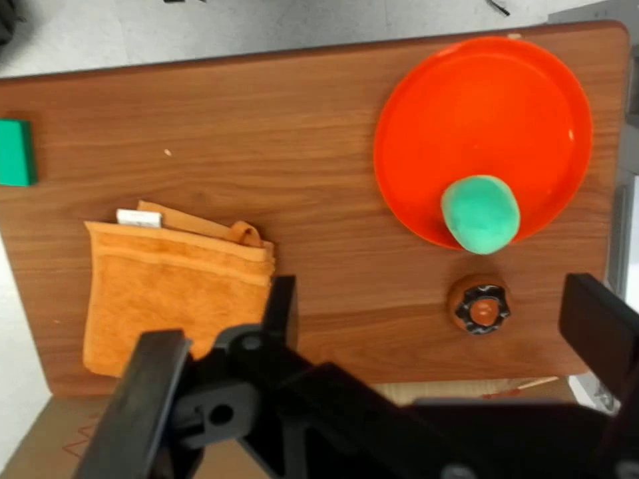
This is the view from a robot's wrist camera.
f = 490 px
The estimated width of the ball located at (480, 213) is 0.065 m.
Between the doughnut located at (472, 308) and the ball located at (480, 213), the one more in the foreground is the ball.
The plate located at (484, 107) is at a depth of 0.430 m.
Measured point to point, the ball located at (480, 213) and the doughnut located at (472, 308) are 0.116 m apart.
